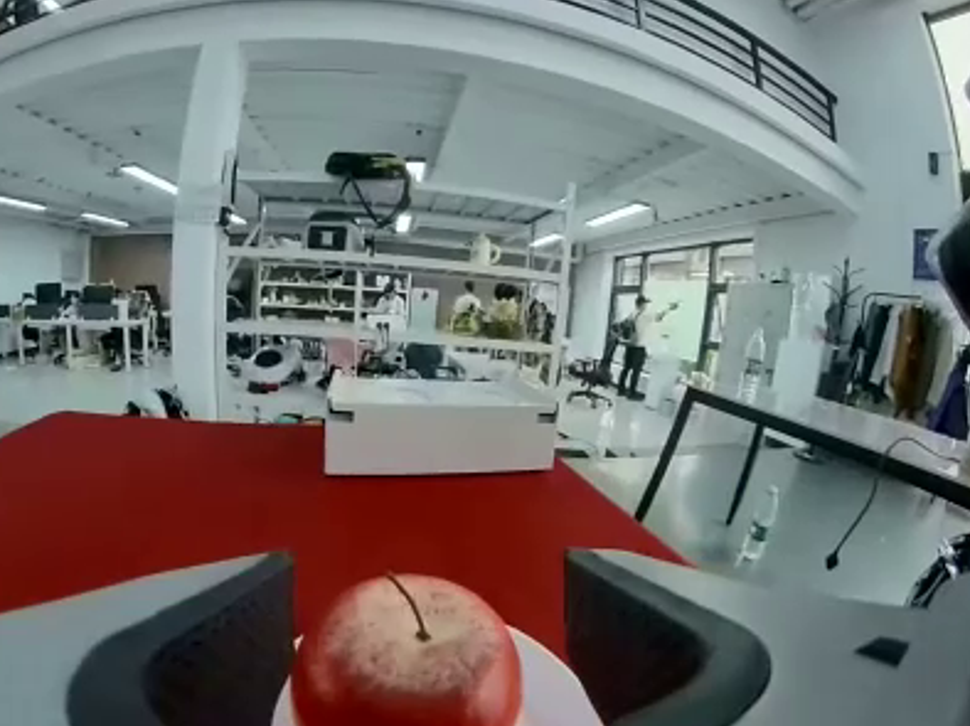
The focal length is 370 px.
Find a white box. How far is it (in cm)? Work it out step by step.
Pixel: (436, 429)
Edges: (323, 425), (554, 431)
Span in the image = √((554 - 323)² + (431 - 425)²) = 231 px
Actual span ≈ 24.5 cm
Depth = focal length · actual span / span in the image = 370 · 24.5 / 231 = 39.2 cm
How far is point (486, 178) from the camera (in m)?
4.348
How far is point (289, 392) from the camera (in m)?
2.155
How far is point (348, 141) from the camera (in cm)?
351.4
